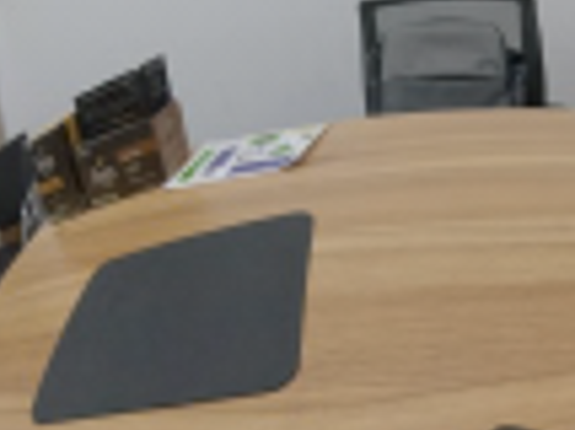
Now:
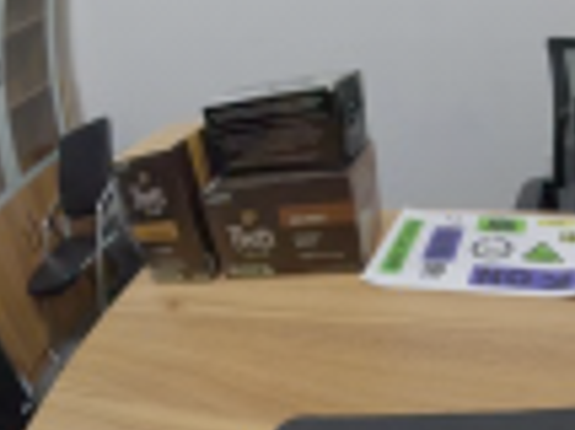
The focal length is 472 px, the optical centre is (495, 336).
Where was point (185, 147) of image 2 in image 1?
[65, 126]
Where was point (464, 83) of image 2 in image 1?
[320, 53]
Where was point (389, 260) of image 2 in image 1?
[185, 174]
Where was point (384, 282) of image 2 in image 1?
[176, 186]
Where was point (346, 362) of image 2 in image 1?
[140, 230]
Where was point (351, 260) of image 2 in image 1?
[159, 177]
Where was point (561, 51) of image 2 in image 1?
[372, 10]
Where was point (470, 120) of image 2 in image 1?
[328, 85]
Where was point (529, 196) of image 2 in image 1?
hidden
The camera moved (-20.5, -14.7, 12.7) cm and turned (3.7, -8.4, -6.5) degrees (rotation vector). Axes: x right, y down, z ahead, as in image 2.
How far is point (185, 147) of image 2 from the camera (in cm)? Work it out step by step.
In image 1: (65, 126)
Lens distortion: too large to triangulate
Estimated depth ≈ 32.2 cm
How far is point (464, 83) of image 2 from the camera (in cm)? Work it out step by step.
In image 1: (320, 53)
Lens distortion: too large to triangulate
Estimated depth ≈ 142.2 cm
